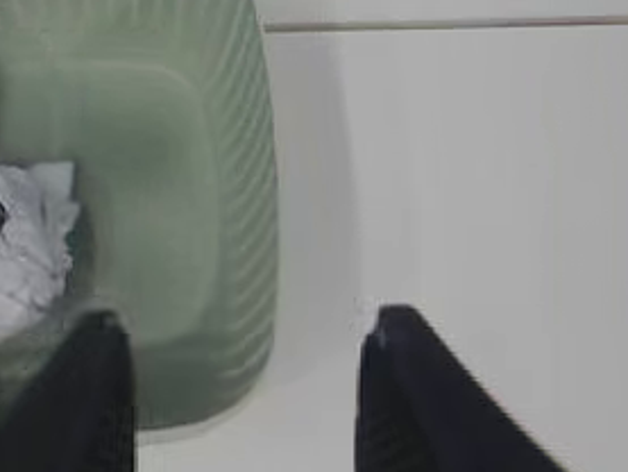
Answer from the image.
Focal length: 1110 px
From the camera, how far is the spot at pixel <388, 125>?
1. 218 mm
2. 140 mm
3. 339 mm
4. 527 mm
4
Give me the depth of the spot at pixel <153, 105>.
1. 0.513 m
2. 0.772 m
1
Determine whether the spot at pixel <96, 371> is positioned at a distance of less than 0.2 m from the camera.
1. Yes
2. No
1
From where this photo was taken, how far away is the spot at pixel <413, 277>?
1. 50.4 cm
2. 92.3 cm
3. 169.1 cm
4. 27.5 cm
1
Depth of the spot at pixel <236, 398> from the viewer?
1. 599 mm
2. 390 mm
2
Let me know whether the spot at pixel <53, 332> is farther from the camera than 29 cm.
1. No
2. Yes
2
